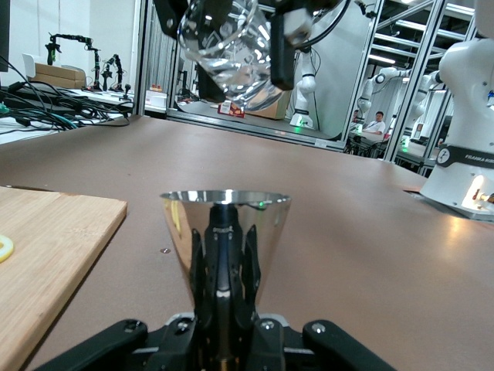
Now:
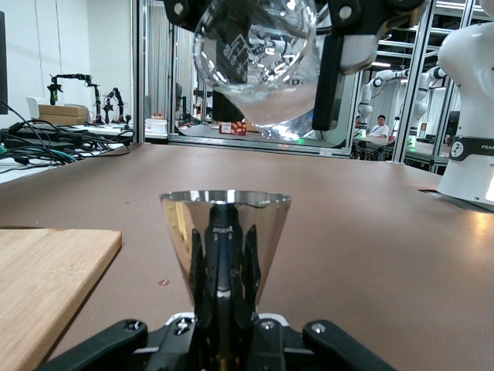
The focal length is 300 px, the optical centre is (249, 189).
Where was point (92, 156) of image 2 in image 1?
[92, 124]
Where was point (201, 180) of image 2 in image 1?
[199, 159]
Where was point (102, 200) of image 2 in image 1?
[105, 170]
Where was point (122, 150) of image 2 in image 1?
[121, 121]
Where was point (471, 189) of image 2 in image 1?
[450, 195]
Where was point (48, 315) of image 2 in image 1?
[69, 267]
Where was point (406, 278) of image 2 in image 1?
[378, 268]
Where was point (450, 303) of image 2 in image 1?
[412, 291]
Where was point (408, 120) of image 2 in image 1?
[404, 122]
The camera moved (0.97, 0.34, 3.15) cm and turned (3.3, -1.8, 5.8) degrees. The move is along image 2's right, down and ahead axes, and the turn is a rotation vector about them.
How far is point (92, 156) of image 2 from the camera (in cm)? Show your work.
In image 1: (92, 124)
Lens distortion: small
Corrected for the turn = (92, 124) rotated by (-3.3, 1.8, -5.8) degrees = (100, 158)
Shift in x = 100 − 92 = 8 px, too small to triangulate
Depth ≈ 88.7 cm
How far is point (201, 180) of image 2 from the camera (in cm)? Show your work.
In image 1: (199, 159)
Lens distortion: small
Corrected for the turn = (199, 159) rotated by (-3.3, 1.8, -5.8) degrees = (207, 181)
Shift in x = 207 − 201 = 6 px, too small to triangulate
Depth ≈ 70.2 cm
